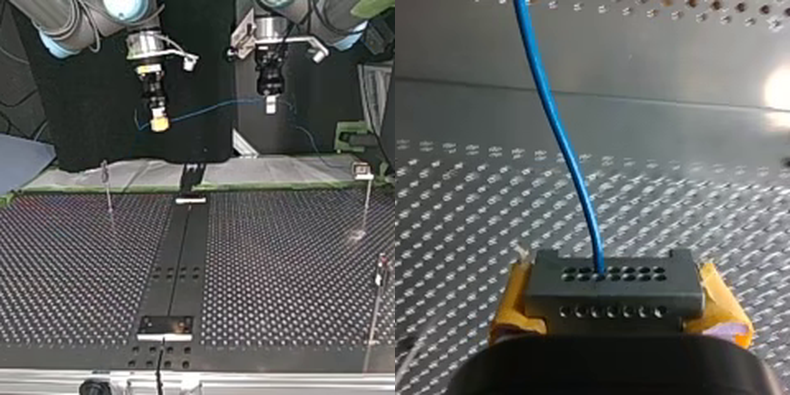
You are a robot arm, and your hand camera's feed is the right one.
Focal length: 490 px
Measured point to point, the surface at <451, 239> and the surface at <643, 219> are 17.9 centimeters apart.
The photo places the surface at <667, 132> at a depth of 43.3 centimeters.
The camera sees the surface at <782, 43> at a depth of 41.1 centimeters.
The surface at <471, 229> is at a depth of 46.3 centimeters.
